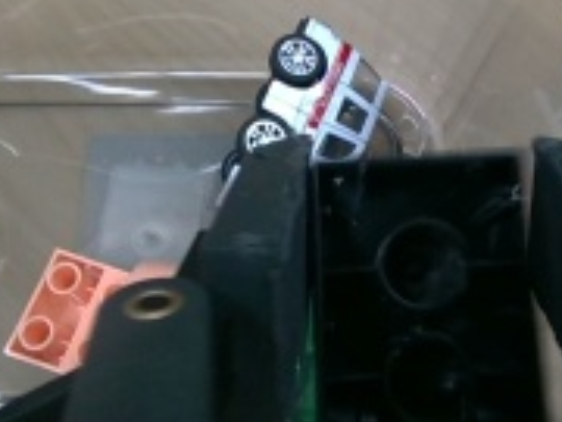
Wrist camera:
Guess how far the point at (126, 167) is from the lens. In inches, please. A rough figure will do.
10 inches or so.
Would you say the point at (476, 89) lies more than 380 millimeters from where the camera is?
No
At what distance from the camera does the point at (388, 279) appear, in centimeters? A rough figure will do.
Around 9 centimeters.
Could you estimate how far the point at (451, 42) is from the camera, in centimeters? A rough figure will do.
26 centimeters.
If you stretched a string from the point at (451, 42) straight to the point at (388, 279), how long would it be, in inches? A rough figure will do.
Around 7 inches, point to point.
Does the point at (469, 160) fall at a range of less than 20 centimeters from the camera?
Yes
